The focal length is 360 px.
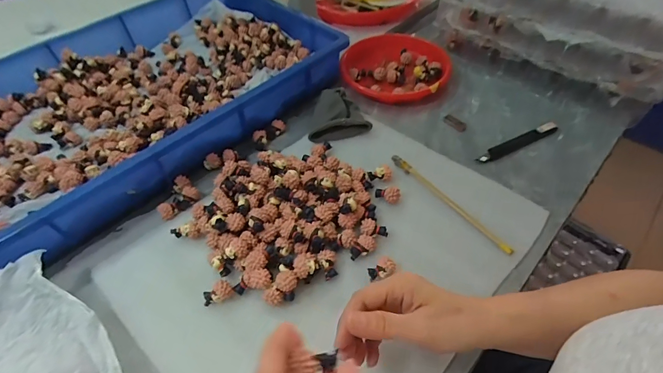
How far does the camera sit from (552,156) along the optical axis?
0.493 metres

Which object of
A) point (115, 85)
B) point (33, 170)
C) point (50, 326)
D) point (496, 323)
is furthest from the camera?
point (115, 85)

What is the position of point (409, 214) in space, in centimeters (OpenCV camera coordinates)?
(9.3, 3.3, 43.7)

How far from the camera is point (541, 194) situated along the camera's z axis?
45.2 centimetres

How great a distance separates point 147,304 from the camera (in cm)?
37.3

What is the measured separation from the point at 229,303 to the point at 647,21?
0.615 meters

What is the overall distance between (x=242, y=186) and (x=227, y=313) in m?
0.142

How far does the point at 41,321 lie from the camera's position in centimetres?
33.2

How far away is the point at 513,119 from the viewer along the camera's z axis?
0.561 metres

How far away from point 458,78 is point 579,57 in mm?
174

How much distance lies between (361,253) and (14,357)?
31.7 cm

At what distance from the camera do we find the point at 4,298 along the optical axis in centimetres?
33.1

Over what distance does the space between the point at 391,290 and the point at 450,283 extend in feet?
0.428

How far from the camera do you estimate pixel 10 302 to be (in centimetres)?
33.1

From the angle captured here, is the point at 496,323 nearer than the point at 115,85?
Yes

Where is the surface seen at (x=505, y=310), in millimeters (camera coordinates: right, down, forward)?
(136, 97, 283)

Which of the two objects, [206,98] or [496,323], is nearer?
[496,323]

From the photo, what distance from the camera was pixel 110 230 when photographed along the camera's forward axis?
17.60 inches

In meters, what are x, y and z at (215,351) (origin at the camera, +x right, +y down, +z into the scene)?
(-0.109, 0.154, 0.339)

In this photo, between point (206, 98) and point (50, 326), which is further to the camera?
point (206, 98)

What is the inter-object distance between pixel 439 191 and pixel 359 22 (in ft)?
1.543

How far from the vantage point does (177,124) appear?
0.503 metres

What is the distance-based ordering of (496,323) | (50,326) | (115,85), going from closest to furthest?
1. (496,323)
2. (50,326)
3. (115,85)
